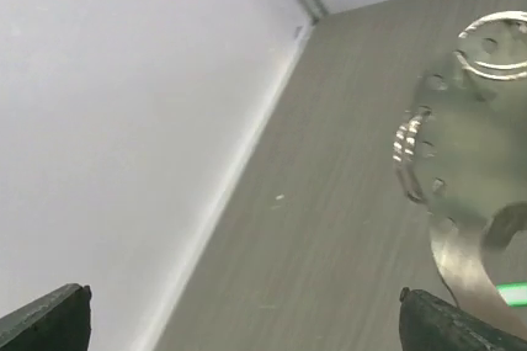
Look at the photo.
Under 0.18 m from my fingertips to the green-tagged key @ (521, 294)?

No.

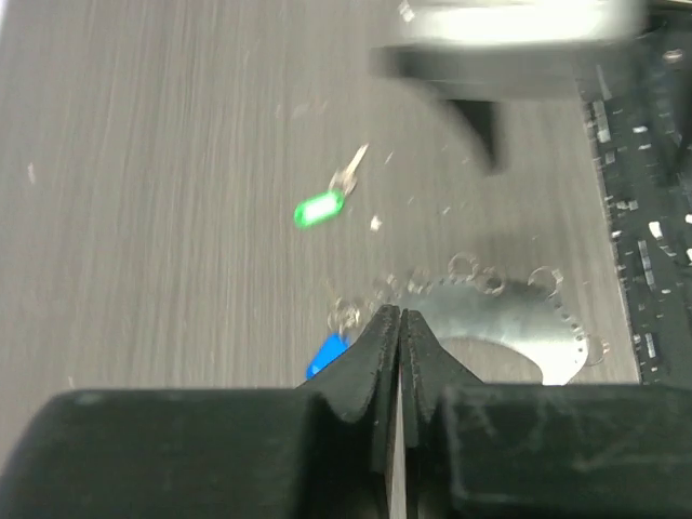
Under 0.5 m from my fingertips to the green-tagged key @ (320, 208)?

Yes.

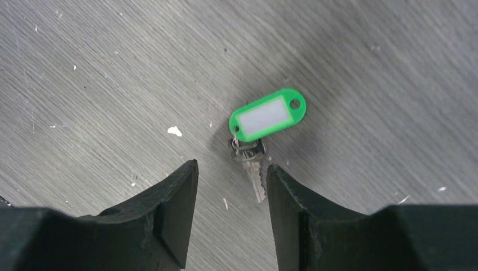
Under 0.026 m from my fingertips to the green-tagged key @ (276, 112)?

No.

